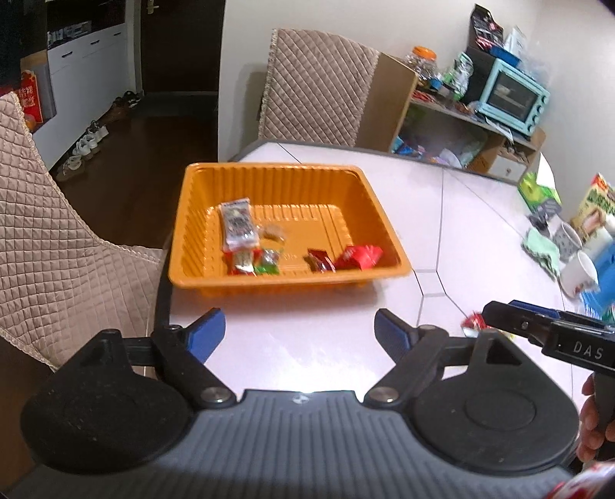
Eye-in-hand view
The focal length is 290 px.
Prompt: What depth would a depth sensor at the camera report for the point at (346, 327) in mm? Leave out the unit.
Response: 339

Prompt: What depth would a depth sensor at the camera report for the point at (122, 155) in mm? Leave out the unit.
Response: 1744

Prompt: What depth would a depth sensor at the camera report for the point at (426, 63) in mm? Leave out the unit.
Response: 1010

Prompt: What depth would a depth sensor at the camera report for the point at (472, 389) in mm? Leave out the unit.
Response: 54

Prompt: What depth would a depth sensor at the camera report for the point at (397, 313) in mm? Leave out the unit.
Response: 364

